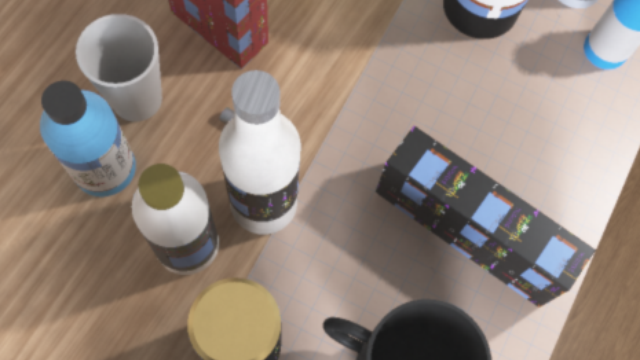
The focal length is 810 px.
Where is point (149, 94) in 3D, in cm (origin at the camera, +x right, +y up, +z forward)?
(-14.6, 7.4, 70.0)

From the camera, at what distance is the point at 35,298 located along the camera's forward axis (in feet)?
2.268

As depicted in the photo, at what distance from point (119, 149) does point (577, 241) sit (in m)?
0.377

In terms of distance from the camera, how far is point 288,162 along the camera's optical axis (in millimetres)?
584

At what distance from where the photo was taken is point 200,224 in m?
0.600

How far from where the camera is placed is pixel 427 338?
690 millimetres

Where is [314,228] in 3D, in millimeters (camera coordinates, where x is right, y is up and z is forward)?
(-5, -44, 721)

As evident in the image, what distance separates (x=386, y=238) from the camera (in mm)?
722

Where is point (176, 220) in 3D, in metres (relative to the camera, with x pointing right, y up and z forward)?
(-0.102, -0.029, 0.581)

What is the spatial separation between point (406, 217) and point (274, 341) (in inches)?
8.23

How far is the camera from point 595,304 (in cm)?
152.2

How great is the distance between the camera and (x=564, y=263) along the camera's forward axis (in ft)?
2.092

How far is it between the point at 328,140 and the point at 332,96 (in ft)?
0.148

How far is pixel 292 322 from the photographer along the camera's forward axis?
2.276ft

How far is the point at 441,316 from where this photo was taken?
63.0 centimetres
